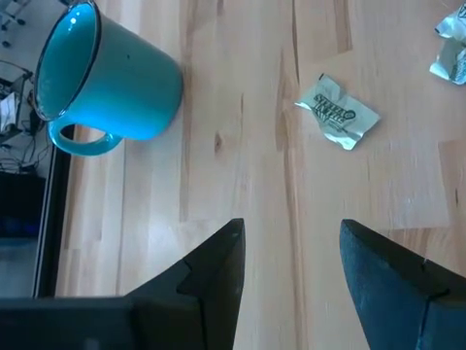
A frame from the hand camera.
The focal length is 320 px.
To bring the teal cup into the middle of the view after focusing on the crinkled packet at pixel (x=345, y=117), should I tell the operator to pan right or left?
Left
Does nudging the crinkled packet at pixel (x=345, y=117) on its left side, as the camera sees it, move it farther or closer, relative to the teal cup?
Farther
